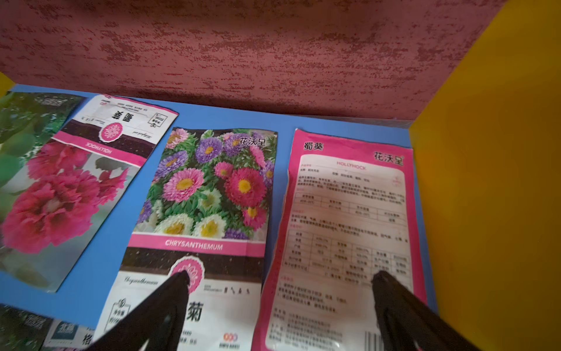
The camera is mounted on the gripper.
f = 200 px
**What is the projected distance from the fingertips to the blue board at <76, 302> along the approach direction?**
About 2.4 cm

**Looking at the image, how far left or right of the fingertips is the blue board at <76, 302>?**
Left by 14.5 cm

